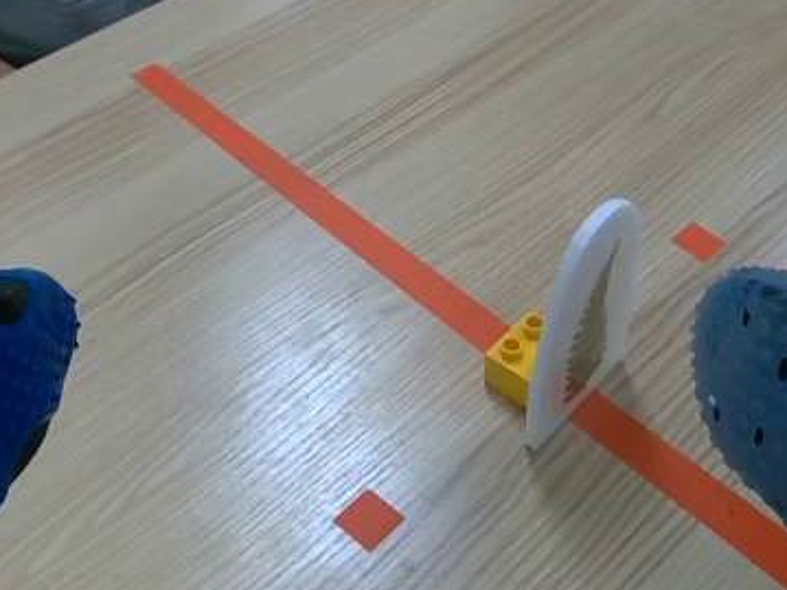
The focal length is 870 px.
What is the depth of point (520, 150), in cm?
44.9
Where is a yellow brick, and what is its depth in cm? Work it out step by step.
Pixel: (514, 360)
Edges: (501, 395), (518, 322)
Size in the image = sqrt((518 - 501)**2 + (395 - 322)**2) = 75 px
Physical size ~ 3.0 cm
Distance = focal length * physical size / size in the image = 870 * 3.0 / 75 = 34.8 cm
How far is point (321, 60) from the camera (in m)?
0.511
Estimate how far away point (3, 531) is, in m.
0.329
